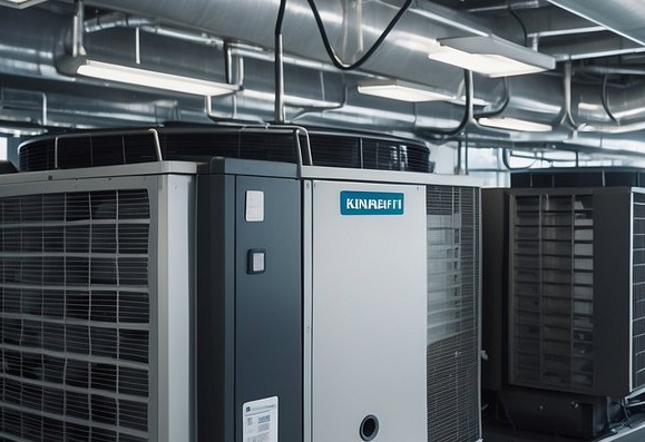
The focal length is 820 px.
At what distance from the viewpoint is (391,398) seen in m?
2.65

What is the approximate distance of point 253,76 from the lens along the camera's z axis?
7489 millimetres

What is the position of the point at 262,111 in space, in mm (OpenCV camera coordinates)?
(-569, -1069, 8296)

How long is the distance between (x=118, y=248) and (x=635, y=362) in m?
2.59

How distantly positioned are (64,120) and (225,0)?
4.78 meters

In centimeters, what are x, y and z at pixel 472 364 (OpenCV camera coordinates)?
(57, 54, 302)

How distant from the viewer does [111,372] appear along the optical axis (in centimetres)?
228

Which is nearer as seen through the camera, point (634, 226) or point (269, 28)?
point (634, 226)

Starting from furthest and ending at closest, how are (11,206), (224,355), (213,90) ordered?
1. (213,90)
2. (11,206)
3. (224,355)

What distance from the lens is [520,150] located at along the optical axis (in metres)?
12.6

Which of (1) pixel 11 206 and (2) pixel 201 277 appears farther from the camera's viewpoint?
(1) pixel 11 206

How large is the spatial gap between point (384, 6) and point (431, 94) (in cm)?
95

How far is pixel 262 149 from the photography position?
2.53 m

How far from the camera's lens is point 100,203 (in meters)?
2.32

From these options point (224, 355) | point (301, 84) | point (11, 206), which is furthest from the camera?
point (301, 84)

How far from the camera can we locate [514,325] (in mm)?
4054

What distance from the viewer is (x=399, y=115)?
891cm

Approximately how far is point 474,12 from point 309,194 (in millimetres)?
4948

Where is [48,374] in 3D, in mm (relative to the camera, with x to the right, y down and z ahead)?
(-783, 450, 2480)

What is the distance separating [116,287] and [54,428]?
517 millimetres

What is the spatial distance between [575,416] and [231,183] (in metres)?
2.52

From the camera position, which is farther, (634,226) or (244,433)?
(634,226)

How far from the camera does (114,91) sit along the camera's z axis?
26.5 ft
